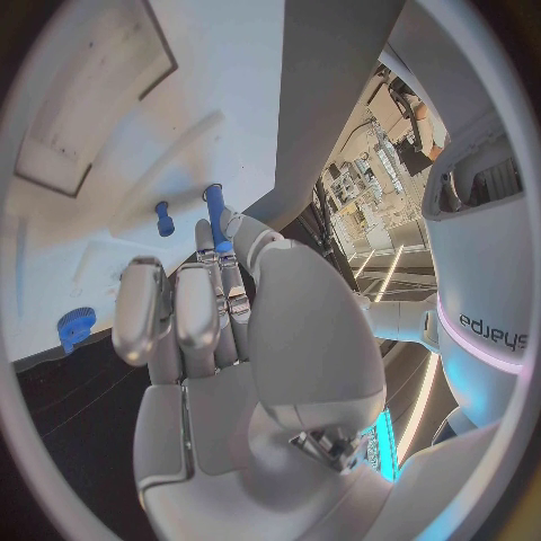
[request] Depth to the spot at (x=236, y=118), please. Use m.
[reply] 0.091 m
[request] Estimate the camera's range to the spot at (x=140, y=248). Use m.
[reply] 0.124 m
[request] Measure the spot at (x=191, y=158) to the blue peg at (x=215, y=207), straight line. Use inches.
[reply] 1.7 in
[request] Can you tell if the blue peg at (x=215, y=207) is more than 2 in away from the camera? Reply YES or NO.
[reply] YES
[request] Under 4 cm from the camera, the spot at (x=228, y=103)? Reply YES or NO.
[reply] NO
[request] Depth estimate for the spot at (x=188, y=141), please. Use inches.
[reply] 3.1 in
